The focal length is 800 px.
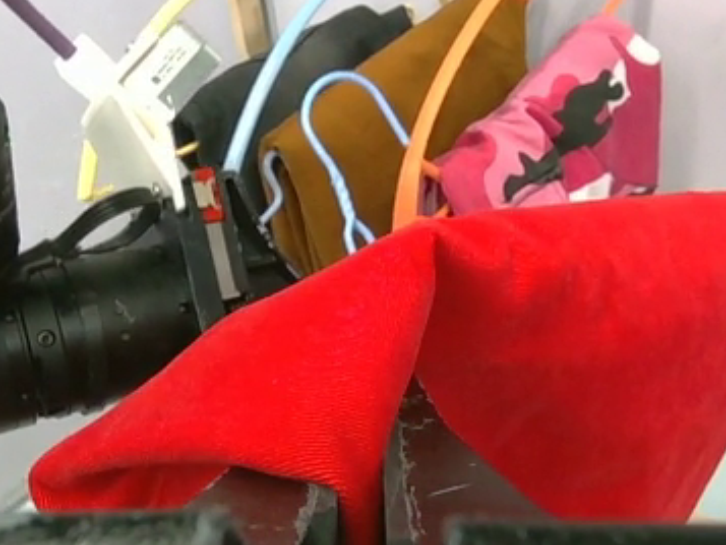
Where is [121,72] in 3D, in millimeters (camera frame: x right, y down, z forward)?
(-90, -74, 296)

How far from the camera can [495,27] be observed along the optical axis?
2.001ft

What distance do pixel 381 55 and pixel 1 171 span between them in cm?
36.5

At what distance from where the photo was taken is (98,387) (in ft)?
0.909

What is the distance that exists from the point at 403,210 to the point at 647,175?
26.0 centimetres

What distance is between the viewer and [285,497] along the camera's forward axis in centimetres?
8.3

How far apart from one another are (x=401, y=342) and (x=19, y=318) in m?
0.193

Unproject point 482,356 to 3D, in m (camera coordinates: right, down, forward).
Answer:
(0.022, 0.015, 0.144)

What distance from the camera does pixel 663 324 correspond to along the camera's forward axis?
164 mm

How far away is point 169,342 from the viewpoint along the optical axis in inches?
11.16

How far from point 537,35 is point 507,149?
10.95 inches

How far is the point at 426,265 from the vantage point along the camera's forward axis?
0.407ft

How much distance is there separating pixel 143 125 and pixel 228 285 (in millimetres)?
67

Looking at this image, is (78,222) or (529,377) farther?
(78,222)

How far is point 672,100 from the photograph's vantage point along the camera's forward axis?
0.701 m

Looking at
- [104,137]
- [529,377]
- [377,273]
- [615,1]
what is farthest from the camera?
[615,1]

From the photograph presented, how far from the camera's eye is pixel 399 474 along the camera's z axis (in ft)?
0.295

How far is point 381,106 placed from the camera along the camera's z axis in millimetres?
534

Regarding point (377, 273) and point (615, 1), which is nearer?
point (377, 273)

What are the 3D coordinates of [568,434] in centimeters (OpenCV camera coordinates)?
(4.1, 3.3, 15.9)

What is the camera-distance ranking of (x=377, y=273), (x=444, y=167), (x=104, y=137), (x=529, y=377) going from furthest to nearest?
(x=444, y=167) → (x=104, y=137) → (x=529, y=377) → (x=377, y=273)

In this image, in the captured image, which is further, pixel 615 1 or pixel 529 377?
pixel 615 1

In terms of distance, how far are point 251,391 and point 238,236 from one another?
219 mm
